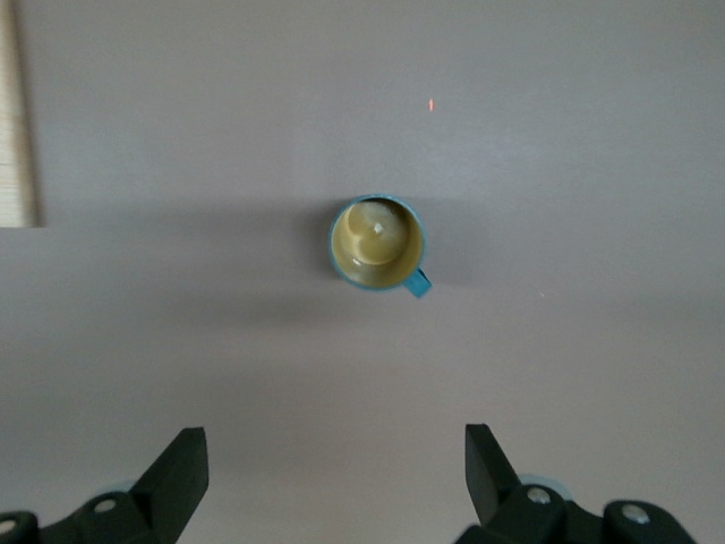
Work out how far the spot at (483,196) is from the camera's viewpoint. (Unit: inches) Just the number.
17.8
Roughly how far is the spot at (360,307) from the spot at (537,458) in the actual scene? (Unit: inches) Just the number.
10.8
the depth at the spot at (203,184)? (Unit: inches) Just the number.
17.9
What is the distance between the camera and the spot at (410,223)? (Unit: inches) Just the number.
17.7
